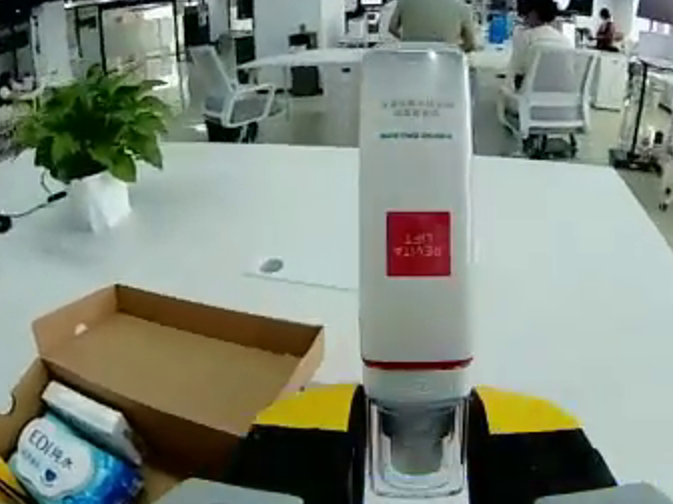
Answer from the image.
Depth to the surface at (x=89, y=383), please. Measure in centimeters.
36.2 centimeters.
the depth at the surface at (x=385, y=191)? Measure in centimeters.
9.3 centimeters.
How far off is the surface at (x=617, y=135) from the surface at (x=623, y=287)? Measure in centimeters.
392.8 centimeters.
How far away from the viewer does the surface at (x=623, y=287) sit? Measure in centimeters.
54.7 centimeters.
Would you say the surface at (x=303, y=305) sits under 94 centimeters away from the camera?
Yes.
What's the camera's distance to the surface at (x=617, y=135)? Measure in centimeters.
344.3 centimeters.
